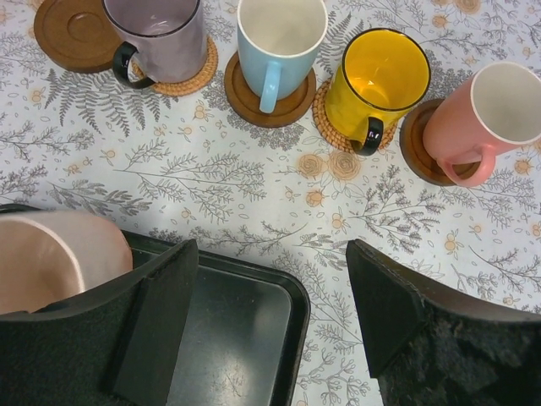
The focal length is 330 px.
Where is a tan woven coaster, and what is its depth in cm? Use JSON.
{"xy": [192, 85], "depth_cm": 38.1}
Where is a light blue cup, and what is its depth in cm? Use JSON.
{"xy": [281, 33], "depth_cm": 35.6}
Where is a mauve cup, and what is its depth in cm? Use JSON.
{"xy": [166, 41], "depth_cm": 30.2}
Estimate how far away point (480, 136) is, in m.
0.303
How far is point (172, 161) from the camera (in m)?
0.371
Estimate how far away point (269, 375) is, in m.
0.341
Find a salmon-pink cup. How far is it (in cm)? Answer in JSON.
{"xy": [489, 101], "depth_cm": 33.5}
